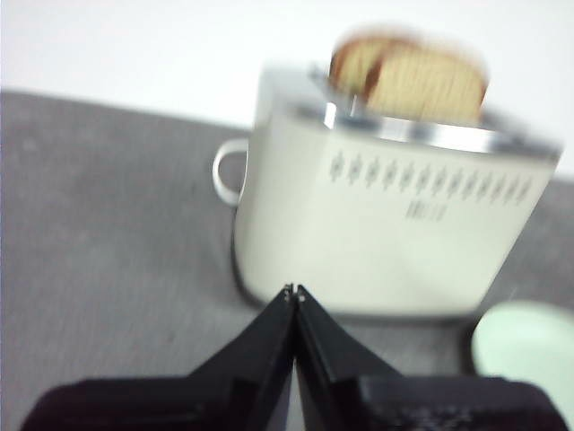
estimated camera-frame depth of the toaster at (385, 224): 31 centimetres
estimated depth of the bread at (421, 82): 32 centimetres
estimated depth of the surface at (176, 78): 73 centimetres
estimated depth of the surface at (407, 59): 31 centimetres
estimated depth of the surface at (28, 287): 33 centimetres
